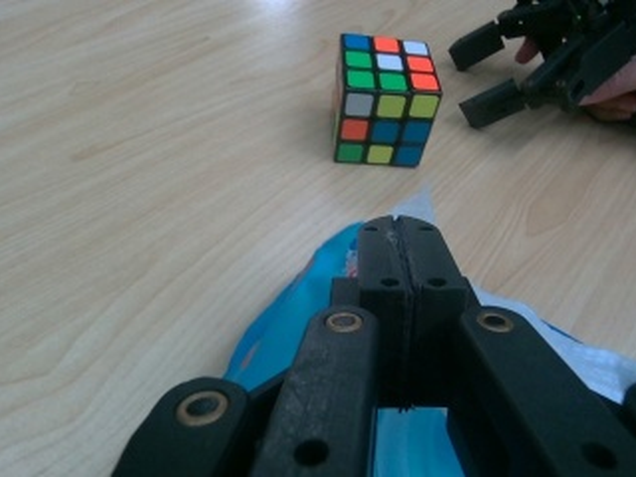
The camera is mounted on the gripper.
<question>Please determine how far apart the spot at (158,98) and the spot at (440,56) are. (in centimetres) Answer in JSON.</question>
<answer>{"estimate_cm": 23.0}</answer>
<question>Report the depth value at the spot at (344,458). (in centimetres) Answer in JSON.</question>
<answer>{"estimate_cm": 4.7}</answer>
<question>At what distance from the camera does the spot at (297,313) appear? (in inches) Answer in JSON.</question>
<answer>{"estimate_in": 5.3}</answer>
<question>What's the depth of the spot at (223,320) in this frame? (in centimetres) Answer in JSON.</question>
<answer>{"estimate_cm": 21.0}</answer>
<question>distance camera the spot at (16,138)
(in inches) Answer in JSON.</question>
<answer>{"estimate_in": 10.6}</answer>
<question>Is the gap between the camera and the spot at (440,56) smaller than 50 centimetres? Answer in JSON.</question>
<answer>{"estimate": true}</answer>
